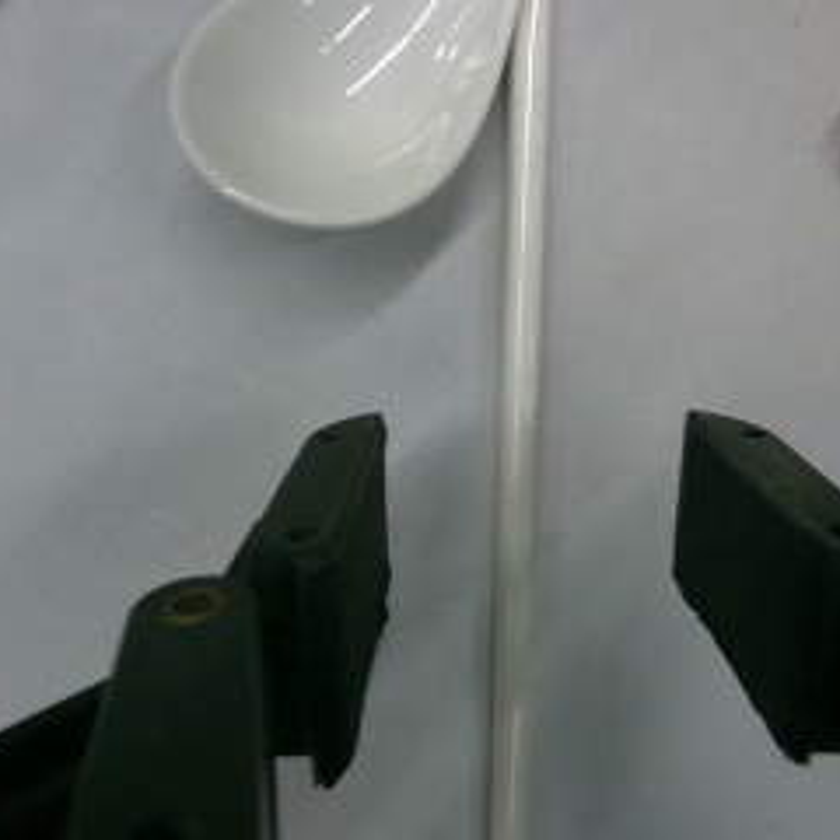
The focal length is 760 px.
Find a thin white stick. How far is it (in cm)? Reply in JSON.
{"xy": [530, 43], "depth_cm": 13.2}
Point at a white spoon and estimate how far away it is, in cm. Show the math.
Location: (330, 92)
Endpoints: (173, 113), (484, 113)
Apparent span = 484 - 173 = 311 px
Actual span ~ 4.7 cm
Depth = focal length * actual span / apparent span = 760 * 4.7 / 311 = 11.5 cm
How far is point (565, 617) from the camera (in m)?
0.127
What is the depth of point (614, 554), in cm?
12.9
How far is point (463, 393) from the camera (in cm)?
12.8
